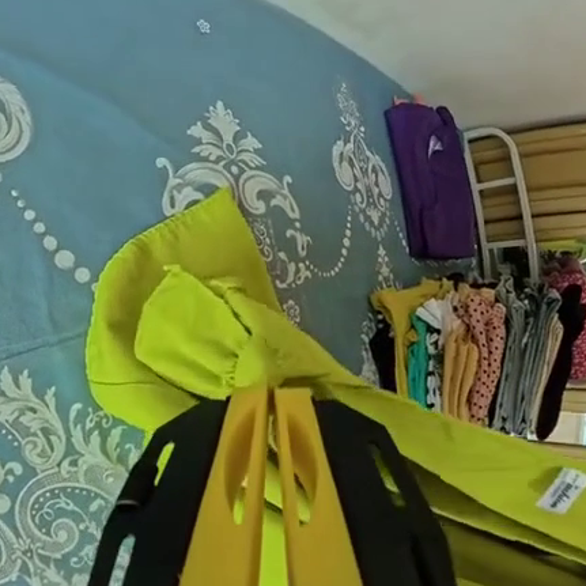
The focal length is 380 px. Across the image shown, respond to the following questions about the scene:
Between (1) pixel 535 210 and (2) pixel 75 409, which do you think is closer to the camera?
(2) pixel 75 409

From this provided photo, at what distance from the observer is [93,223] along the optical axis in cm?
36.7

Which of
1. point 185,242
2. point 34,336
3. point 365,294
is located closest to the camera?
point 34,336

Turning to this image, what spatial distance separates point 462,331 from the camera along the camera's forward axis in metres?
0.732

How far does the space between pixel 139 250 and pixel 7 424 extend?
0.218 m

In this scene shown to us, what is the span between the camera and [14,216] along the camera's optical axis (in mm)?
306

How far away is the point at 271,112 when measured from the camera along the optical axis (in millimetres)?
620

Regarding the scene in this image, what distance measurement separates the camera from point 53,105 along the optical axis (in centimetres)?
34.7

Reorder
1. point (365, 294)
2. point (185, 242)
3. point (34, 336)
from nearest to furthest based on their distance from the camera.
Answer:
point (34, 336) → point (185, 242) → point (365, 294)

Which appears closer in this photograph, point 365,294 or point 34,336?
point 34,336

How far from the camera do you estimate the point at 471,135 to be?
141.6cm

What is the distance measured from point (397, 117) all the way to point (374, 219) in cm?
30.7

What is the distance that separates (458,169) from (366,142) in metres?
0.384

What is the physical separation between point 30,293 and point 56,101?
21.3 cm

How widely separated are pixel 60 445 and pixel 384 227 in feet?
2.519

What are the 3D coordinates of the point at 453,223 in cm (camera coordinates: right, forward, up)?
(45.0, 105.0, 21.4)

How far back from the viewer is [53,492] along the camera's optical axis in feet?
0.927

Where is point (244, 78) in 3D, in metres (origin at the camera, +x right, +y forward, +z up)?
(-0.072, 0.578, 0.348)

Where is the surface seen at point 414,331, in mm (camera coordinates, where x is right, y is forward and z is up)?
(243, 749, -68)

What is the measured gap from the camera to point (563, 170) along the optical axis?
133.4 cm

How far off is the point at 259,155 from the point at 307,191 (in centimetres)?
11.6

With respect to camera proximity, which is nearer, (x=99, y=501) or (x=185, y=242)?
(x=99, y=501)

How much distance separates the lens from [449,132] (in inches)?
40.89
